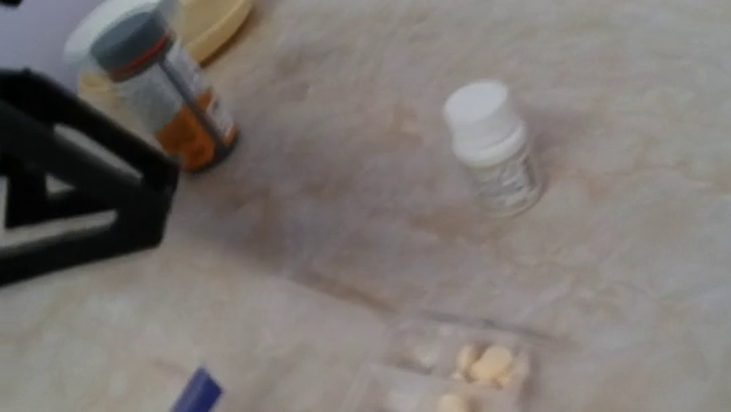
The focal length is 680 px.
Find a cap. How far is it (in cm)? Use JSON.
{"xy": [480, 117], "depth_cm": 28.5}
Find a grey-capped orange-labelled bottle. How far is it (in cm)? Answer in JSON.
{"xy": [165, 87], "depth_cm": 40.5}
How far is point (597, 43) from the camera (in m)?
0.392
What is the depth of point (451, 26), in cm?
46.3
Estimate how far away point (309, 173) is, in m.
0.408
